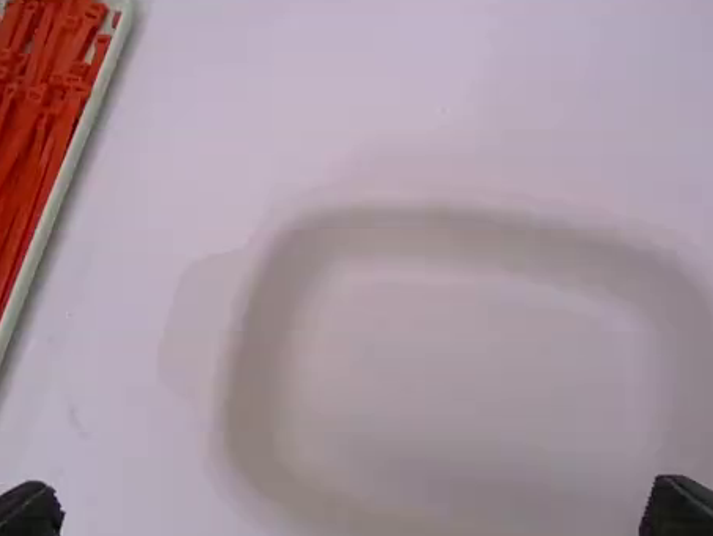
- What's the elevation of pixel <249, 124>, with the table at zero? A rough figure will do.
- 0 millimeters
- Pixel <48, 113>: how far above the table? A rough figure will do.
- 15 millimeters
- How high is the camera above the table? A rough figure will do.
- 263 millimeters
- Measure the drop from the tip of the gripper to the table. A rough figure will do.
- 163 millimeters
